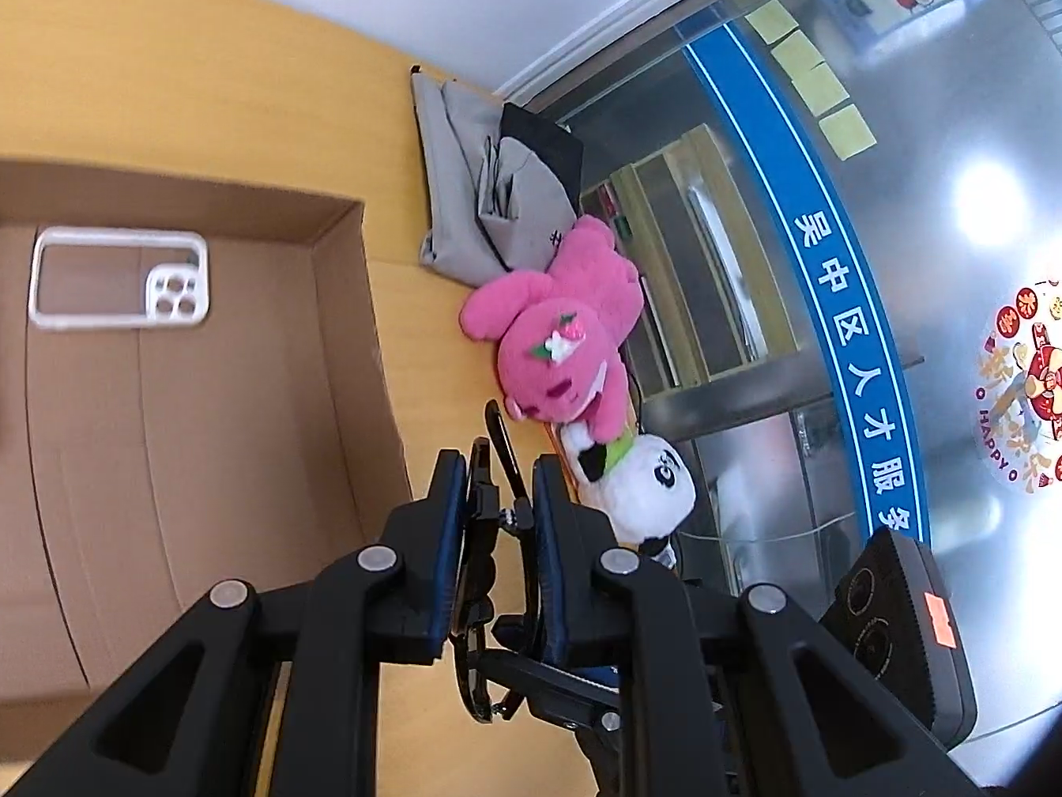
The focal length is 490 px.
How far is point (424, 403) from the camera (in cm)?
49.1
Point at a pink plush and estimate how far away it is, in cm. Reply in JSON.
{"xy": [561, 322], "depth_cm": 50.6}
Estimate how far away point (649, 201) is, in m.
0.82
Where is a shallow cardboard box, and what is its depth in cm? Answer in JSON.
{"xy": [135, 469], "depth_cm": 26.0}
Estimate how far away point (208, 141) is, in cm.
38.6
